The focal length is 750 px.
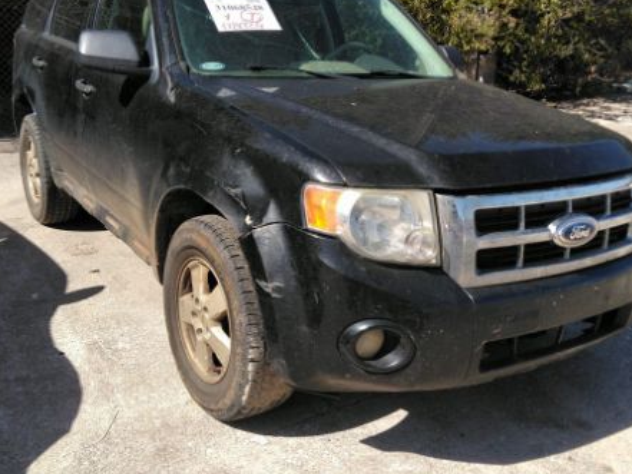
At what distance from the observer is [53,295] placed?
4.30 metres

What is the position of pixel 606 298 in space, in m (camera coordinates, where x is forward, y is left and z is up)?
(2.75, -1.07, -0.23)

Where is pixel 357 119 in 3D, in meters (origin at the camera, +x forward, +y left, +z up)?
(2.78, -0.15, 0.44)

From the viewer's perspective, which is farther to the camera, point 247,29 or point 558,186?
point 247,29

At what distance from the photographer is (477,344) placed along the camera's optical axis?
8.06 feet

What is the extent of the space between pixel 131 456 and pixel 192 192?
104cm

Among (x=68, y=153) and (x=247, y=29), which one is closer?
(x=247, y=29)

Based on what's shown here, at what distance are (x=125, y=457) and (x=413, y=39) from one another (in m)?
2.62

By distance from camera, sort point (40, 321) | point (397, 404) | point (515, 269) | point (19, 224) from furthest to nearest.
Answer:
point (19, 224) → point (40, 321) → point (397, 404) → point (515, 269)

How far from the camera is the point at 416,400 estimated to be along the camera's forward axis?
326 centimetres

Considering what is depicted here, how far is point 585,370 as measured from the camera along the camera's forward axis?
11.6 ft

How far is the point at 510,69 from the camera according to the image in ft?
37.9

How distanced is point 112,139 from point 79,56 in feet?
1.48

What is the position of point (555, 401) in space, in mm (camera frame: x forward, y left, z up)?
(3270, -1044, -718)

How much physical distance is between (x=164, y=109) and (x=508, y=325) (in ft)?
5.57

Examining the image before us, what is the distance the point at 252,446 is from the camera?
292 centimetres

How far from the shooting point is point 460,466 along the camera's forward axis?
2.83 meters

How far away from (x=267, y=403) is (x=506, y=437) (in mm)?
981

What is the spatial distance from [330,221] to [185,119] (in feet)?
3.14

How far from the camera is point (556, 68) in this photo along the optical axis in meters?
12.8

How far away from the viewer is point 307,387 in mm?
2578

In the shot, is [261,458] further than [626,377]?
No

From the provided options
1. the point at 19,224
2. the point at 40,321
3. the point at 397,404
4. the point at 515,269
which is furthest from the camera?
the point at 19,224
